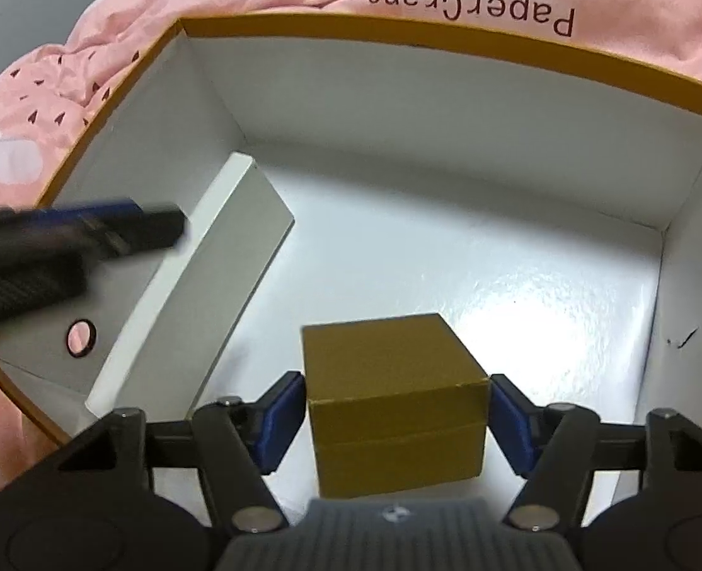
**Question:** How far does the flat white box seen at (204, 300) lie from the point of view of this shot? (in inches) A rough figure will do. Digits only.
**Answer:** 10

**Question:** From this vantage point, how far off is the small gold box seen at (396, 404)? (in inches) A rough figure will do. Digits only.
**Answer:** 5

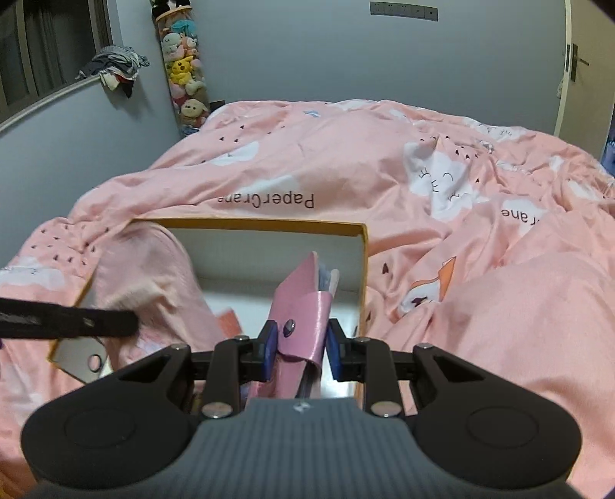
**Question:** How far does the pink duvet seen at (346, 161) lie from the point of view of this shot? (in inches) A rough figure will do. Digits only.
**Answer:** 18

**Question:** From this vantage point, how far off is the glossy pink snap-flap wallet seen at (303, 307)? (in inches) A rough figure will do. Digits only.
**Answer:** 6

